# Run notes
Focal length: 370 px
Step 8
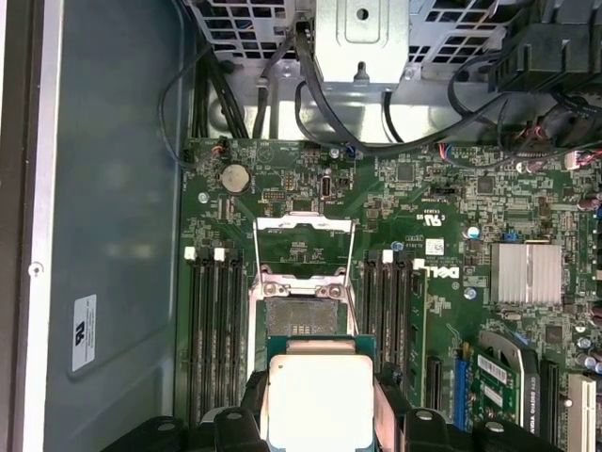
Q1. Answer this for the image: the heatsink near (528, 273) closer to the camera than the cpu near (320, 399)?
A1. no

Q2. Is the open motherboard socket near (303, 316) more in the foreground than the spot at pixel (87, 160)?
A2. no

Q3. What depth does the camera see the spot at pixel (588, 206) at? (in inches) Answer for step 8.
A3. approx. 10.5 inches

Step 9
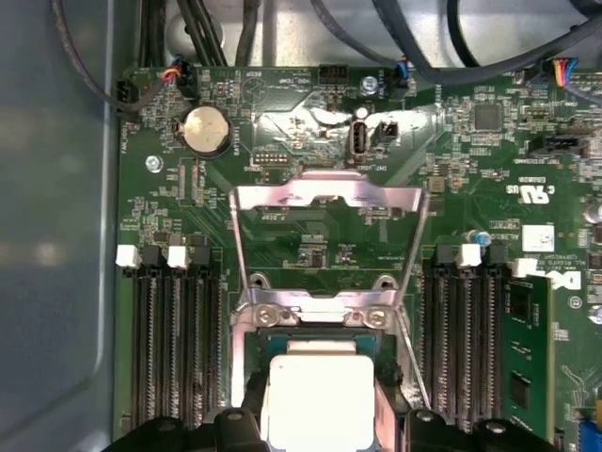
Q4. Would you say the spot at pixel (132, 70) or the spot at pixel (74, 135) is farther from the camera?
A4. the spot at pixel (132, 70)

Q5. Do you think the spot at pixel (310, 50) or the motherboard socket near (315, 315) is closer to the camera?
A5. the motherboard socket near (315, 315)

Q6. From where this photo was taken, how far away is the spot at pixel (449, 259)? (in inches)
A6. approx. 5.8 inches

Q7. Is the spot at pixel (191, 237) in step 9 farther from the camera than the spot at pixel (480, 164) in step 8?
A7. no

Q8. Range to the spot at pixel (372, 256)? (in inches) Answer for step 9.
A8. approx. 6.4 inches

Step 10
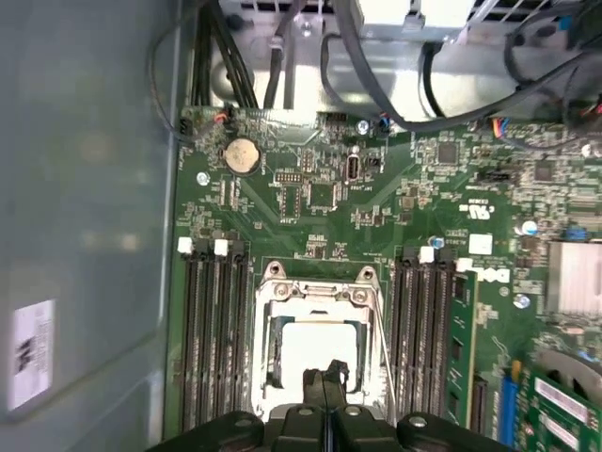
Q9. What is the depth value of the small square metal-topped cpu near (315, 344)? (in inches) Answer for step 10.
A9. approx. 8.5 inches

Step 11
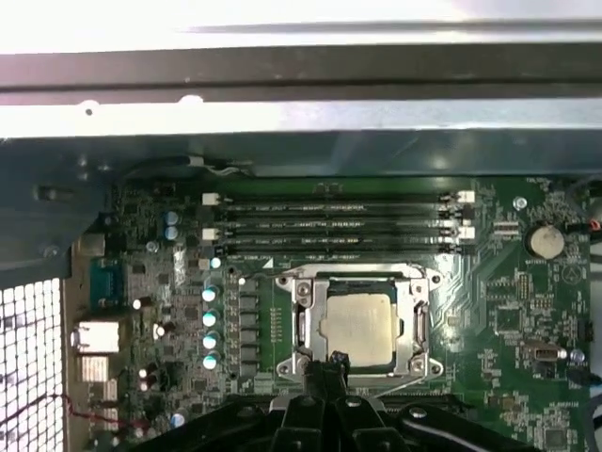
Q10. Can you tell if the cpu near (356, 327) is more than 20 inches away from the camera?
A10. no

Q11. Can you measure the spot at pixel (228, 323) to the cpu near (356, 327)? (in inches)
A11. approx. 3.2 inches

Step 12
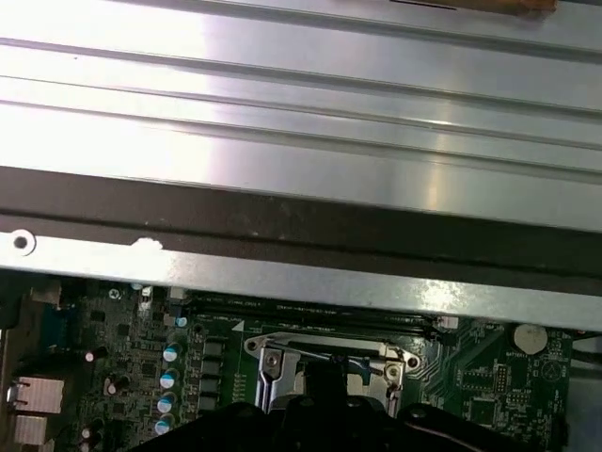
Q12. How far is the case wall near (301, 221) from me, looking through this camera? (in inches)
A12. approx. 2.6 inches

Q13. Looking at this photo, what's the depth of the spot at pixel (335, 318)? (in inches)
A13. approx. 8.5 inches

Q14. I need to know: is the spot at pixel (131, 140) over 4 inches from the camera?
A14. yes

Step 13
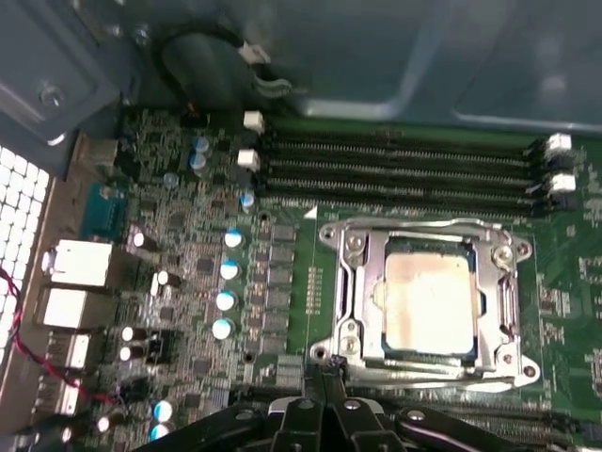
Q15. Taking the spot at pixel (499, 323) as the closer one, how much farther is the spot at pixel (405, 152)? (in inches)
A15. approx. 1.0 inches

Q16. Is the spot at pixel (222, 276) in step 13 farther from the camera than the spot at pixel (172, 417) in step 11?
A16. no

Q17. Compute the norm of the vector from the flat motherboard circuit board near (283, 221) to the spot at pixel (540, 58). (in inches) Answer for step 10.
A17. approx. 7.7 inches

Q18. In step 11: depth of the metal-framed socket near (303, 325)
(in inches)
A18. approx. 9.0 inches

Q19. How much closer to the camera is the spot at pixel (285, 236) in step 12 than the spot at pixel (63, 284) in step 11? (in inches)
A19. 5.2 inches

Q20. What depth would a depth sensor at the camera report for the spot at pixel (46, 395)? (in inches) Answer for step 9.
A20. approx. 5.0 inches

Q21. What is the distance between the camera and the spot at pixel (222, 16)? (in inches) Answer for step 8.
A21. approx. 9.0 inches

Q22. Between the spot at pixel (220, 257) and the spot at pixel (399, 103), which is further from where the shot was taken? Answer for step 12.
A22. the spot at pixel (399, 103)

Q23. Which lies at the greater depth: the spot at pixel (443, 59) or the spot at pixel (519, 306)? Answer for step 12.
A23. the spot at pixel (443, 59)

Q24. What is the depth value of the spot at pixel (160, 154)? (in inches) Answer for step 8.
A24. approx. 9.4 inches

